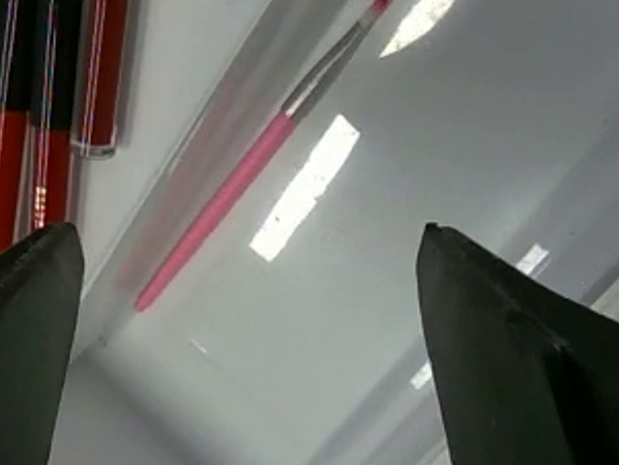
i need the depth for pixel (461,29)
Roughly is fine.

Roughly 18 cm from the viewpoint.

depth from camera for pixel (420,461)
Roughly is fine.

20 cm or so.

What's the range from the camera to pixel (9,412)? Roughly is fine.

Around 11 cm.

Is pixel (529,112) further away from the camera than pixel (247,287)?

No

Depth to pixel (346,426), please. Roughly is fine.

It's about 23 cm away.

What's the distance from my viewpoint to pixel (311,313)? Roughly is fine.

Maybe 22 cm.

